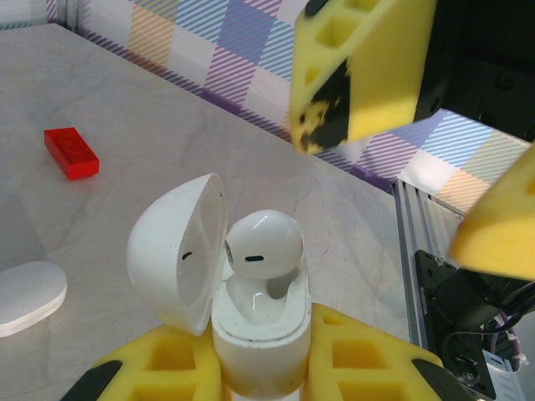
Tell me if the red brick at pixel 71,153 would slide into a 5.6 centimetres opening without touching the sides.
yes
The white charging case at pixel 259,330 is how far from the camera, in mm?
59 millimetres
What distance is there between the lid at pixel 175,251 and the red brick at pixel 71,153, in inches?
13.7 inches
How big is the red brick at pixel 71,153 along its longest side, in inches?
2.6 inches
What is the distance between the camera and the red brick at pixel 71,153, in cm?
34.6 centimetres
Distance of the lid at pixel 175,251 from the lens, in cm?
5.8 centimetres
